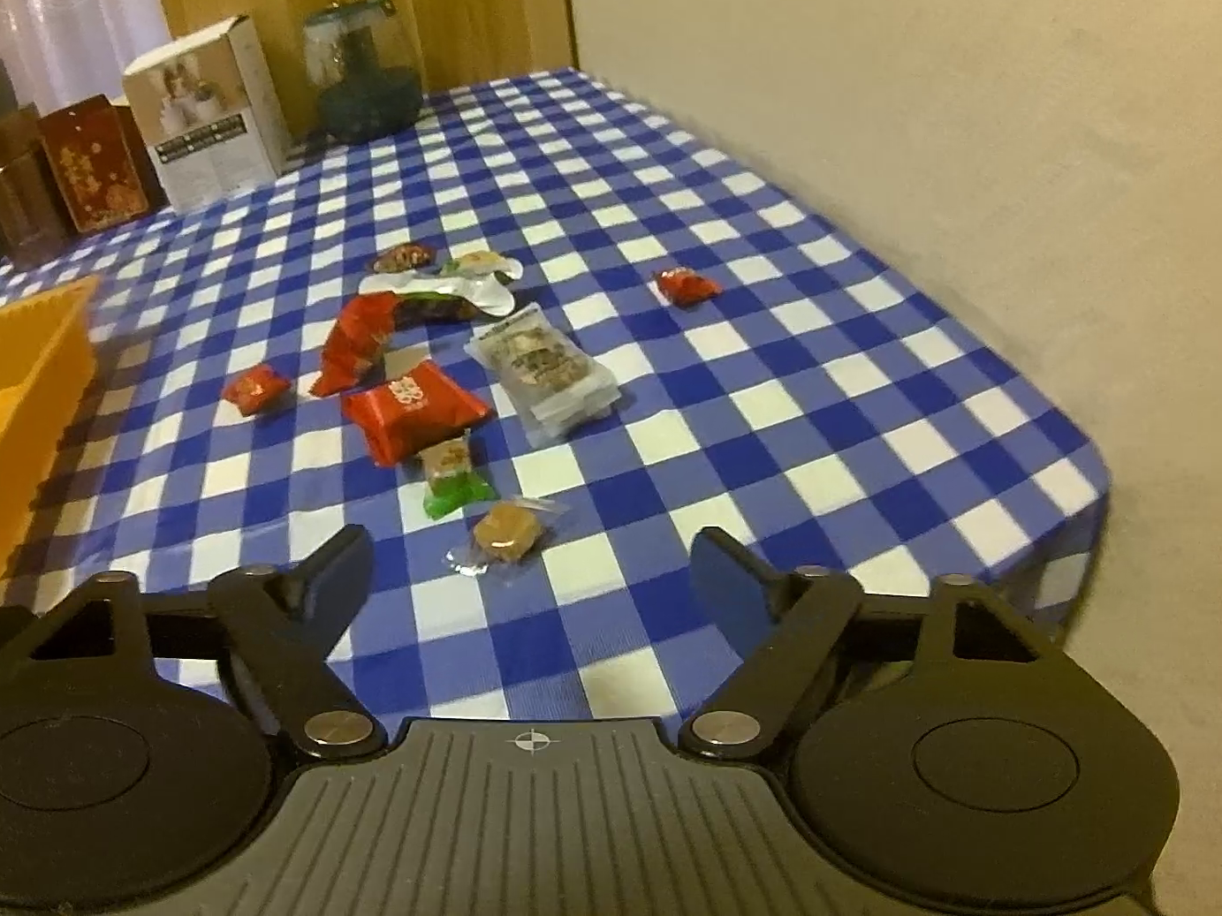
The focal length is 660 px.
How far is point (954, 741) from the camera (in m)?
0.048
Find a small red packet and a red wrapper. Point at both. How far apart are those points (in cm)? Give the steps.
Small red packet: at (417, 411), depth ≈ 30.9 cm
Red wrapper: at (353, 347), depth ≈ 34.7 cm
Difference in the image plane ≈ 5.2 cm
Depth difference = 34.7 - 30.9 = 3.8 cm
Total distance = sqrt(difference in the image plane^2 + depth difference^2) = sqrt(5.2^2 + 3.8^2) = 6.4 cm
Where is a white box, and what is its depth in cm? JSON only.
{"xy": [201, 96], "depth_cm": 59.7}
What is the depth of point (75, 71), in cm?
125.5
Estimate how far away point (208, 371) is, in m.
0.411
